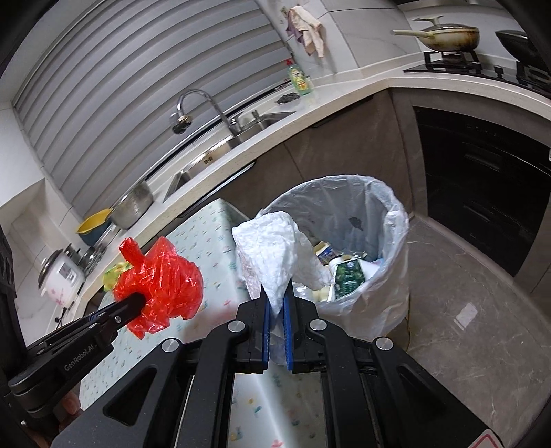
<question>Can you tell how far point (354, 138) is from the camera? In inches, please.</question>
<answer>27.1 in.</answer>
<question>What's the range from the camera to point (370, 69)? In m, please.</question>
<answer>0.665 m.</answer>
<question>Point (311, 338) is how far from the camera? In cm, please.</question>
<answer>7.2 cm.</answer>
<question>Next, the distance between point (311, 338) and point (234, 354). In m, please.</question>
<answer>0.029 m.</answer>
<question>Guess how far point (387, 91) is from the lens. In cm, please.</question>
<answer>62.6 cm.</answer>
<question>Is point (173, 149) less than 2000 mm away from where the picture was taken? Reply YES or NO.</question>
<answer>YES.</answer>
